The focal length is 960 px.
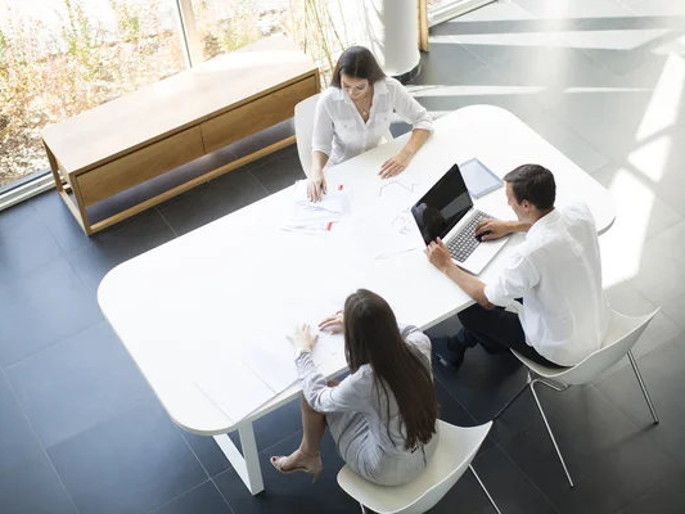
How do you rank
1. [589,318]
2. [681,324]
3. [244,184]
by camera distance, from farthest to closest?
[244,184], [681,324], [589,318]

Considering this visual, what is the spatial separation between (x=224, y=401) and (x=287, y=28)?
3.17m

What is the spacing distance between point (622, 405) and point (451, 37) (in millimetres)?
3117

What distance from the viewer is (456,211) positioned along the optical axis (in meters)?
4.02

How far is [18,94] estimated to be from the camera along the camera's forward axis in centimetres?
521

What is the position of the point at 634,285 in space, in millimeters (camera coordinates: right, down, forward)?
(1461, 145, 4833)

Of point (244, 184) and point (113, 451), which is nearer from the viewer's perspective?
point (113, 451)

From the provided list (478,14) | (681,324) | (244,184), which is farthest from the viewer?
(478,14)

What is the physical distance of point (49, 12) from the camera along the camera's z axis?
5085mm

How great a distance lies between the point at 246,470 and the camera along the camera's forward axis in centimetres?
402

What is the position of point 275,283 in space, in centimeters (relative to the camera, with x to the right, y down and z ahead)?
(-27, 11, 386)

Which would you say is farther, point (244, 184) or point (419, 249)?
point (244, 184)

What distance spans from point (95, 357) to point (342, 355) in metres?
1.64

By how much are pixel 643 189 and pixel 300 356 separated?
2687 millimetres

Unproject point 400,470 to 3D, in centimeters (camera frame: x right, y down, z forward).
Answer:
(20, 76, 341)

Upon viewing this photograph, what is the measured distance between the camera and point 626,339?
141 inches

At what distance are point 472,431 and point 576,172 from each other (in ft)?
4.39

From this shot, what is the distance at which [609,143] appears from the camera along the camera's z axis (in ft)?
18.5

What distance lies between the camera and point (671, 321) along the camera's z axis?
15.3 ft

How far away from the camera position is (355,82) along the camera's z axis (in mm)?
4258

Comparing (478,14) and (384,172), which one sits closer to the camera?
(384,172)

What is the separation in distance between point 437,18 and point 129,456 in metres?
3.82

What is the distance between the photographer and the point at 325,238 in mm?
4023
